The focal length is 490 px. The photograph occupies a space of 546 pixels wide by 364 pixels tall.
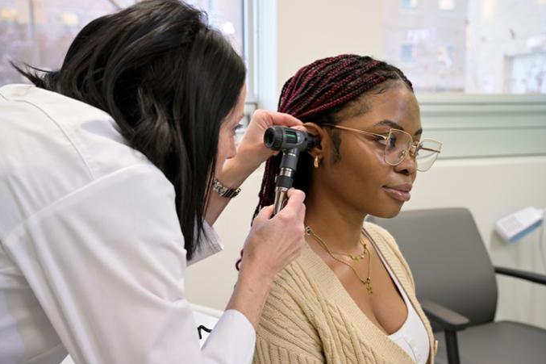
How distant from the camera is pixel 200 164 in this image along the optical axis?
771 millimetres

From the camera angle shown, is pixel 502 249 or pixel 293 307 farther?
pixel 502 249

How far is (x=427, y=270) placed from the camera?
6.36 ft

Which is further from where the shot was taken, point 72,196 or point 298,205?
point 298,205

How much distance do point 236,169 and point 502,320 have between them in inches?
65.6

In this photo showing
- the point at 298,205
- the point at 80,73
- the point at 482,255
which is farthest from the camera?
the point at 482,255

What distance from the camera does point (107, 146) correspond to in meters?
0.64

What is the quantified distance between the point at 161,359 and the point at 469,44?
2381 mm

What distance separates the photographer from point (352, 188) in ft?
3.48

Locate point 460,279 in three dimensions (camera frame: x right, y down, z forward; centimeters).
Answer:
(77, 40, 199)

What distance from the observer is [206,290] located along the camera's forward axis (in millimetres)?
1793

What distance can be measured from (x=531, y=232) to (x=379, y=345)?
174 centimetres

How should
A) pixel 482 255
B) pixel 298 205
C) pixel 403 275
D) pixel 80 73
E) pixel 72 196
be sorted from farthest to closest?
pixel 482 255, pixel 403 275, pixel 298 205, pixel 80 73, pixel 72 196

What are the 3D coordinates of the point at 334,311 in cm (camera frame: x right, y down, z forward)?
(12, 26, 97)

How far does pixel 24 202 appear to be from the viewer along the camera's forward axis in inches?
23.8

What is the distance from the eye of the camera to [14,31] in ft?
5.23

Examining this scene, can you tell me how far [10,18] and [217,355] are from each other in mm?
1402

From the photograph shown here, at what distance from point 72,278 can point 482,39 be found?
2.50 metres

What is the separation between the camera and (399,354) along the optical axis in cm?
102

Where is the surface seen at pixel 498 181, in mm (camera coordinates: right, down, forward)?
(1079, -4, 2329)

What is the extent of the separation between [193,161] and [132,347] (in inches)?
11.3

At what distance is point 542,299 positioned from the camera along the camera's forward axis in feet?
8.16

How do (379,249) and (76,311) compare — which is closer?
(76,311)
